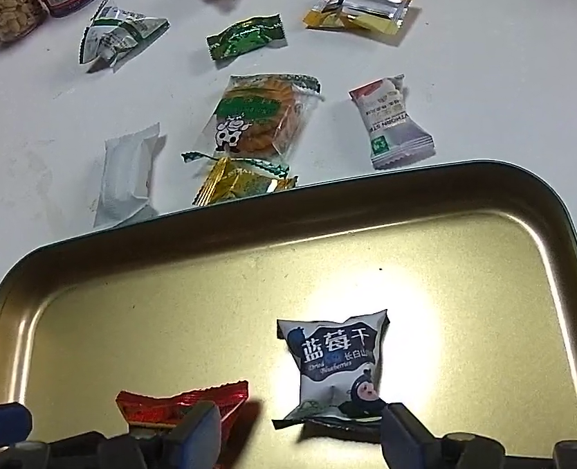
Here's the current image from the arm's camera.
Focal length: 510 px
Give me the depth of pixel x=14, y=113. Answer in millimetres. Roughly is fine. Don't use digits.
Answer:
Four hundred twenty-eight millimetres.
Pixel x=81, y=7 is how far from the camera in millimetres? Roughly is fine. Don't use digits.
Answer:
Five hundred two millimetres.
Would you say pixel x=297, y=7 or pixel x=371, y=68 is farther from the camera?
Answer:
Pixel x=297, y=7.
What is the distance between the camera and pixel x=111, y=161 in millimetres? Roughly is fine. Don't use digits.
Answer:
Three hundred nineteen millimetres.
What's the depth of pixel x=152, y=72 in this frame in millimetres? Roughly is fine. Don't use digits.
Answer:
Three hundred ninety-six millimetres.
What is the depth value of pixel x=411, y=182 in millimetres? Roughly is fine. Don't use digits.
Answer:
Two hundred forty-five millimetres.
